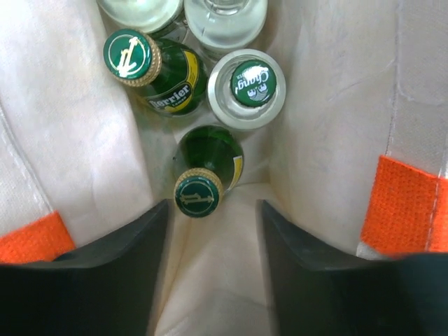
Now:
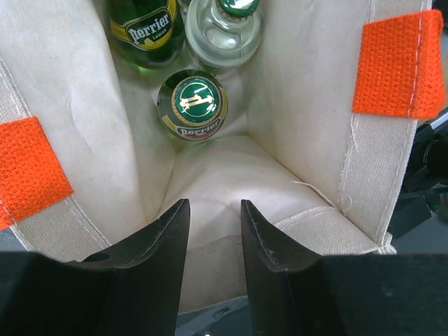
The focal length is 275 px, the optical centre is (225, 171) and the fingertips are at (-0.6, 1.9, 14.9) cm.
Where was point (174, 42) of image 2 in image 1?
[198, 98]
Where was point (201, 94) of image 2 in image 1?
[201, 193]
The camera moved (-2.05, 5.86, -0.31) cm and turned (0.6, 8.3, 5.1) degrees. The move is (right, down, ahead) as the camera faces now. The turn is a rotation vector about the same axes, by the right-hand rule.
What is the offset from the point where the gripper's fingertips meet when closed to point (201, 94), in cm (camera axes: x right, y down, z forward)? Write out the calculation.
Same point in image 1: (201, 193)
Lens distortion: small
Corrected for the turn = (201, 193) rotated by (-0.6, -8.3, -5.1) degrees = (162, 200)
Disparity in y = 200 - 94 = 106 px
Pixels from centre = 200 - 171 = 29 px
Depth = (focal length × move down - pixels from centre × move ahead) / disparity = (275 × 5.86 - 29 × (-0.31)) / 106 = (1611.5 - (-8.99)) / 106 = 1620.49 / 106 = 15.3 cm
Right of the camera = (x - centre x) × depth / focal length = (201 - 225) × 15.3 / 275 = -1.3 cm
Down from the camera = (y - centre y) × depth / focal length = (94 - 171) × 15.3 / 275 = -4.3 cm
From the fingertips = (right, down, depth) - fingertips = (-1.3, -4.3, 15.3) - (-0.6, 1.9, 14.9) = (-0.7, -6.2, 0.4) cm
Between the fingers? no
